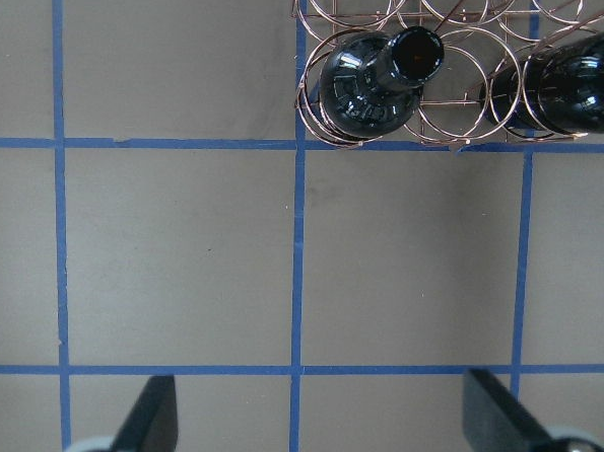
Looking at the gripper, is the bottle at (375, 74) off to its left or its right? Right
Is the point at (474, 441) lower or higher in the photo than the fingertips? Lower
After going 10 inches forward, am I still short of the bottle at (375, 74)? No
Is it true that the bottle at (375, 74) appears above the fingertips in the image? Yes
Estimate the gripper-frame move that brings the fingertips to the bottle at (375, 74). Right: 1.6 inches, up: 4.9 inches and forward: 4.7 inches
